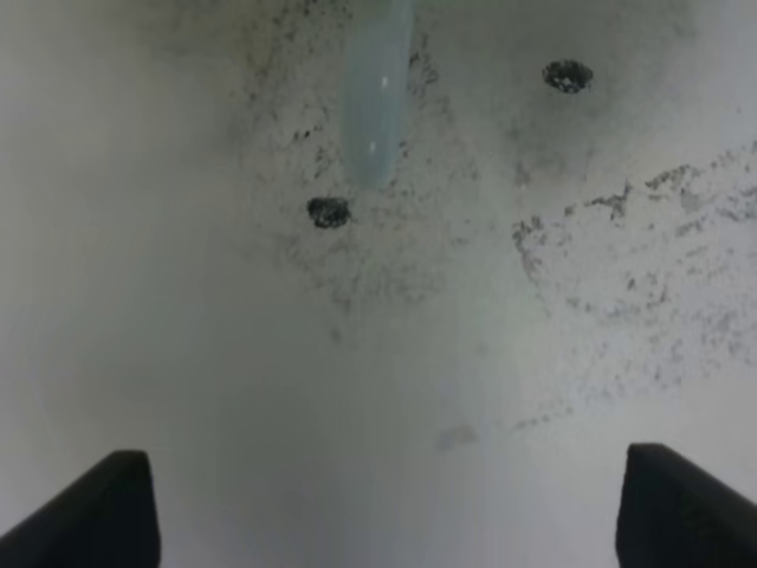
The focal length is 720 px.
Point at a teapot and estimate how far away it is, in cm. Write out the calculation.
Location: (375, 101)
Endpoints: (342, 89), (406, 95)
Size in pixels = √((406 − 342)² + (95 − 89)²) = 64 px
Real size ≈ 1.7 cm
Depth = focal length × real size / size in pixels = 720 × 1.7 / 64 = 19.1 cm
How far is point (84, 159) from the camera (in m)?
0.200
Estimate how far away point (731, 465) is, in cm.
21.1
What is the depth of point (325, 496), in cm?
22.8
